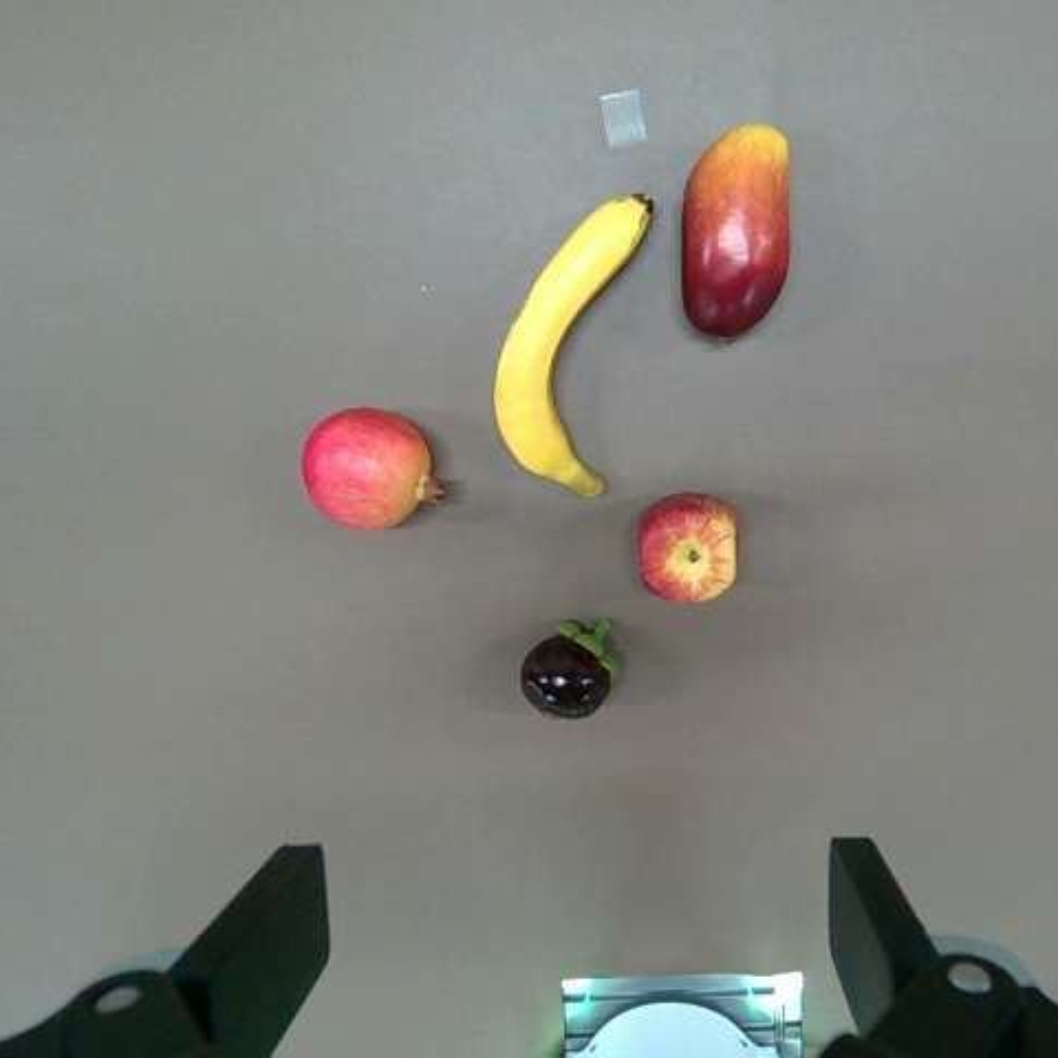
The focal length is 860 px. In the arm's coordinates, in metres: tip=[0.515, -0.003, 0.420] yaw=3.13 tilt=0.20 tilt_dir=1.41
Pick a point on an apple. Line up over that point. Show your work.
Apple: at (686, 527)
Spot straight below the gripper: (640, 451)
Offset right in the picture ≈ 0.029 m
Offset up in the picture ≈ -0.037 m
Picture right, in the arm's axes = (cos(yaw), sin(yaw)) = (cos(3.13), sin(3.13)) = (-1.000, 0.012)
Picture up, in the arm's axes = (-sin(yaw), cos(yaw)) = (-0.012, -1.000)
Move = offset right × picture right + offset up × picture up = 0.029 × (-1.000, 0.012) + (-0.037) × (-0.012, -1.000) = (-0.029, 0.037) m
Goal = tip + move = (0.515, -0.003) + (-0.029, 0.037) = (0.486, 0.034) m
Distance to move = √((-0.029)² + 0.037²) = 0.047 m
Lined up before the move (within 0.02 m)? 0.047 ≥ 0.02, so no
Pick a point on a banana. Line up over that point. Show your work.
Banana: at (613, 230)
Spot straight below the gripper: (640, 451)
Offset right in the picture ≈ -0.013 m
Offset up in the picture ≈ 0.139 m
Picture right, in the arm's axes = (cos(yaw), sin(yaw)) = (cos(3.13), sin(3.13)) = (-1.000, 0.012)
Picture up, in the arm's axes = (-sin(yaw), cos(yaw)) = (-0.012, -1.000)
Move = offset right × picture right + offset up × picture up = -0.013 × (-1.000, 0.012) + 0.139 × (-0.012, -1.000) = (0.011, -0.139) m
Goal = tip + move = (0.515, -0.003) + (0.011, -0.139) = (0.526, -0.142) m
Distance to move = √(0.011² + (-0.139)²) = 0.139 m
Lined up before the move (within 0.02 m)? 0.139 ≥ 0.02, so no
